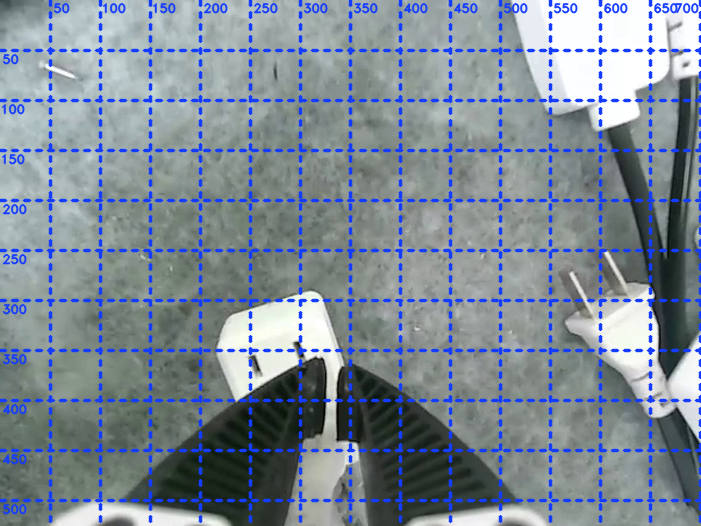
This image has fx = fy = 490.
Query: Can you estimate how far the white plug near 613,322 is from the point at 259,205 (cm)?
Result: 11.1 cm.
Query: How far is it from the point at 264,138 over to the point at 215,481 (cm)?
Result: 8.8 cm.
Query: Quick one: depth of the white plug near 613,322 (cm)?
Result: 14.9 cm.
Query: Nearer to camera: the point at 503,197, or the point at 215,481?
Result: The point at 215,481.
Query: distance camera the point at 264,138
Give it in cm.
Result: 13.6 cm.
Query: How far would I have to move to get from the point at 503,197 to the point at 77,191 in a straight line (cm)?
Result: 12.0 cm.
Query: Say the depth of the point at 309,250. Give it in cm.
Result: 14.5 cm.
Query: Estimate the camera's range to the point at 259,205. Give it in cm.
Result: 14.1 cm.
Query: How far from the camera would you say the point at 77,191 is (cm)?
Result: 13.6 cm.
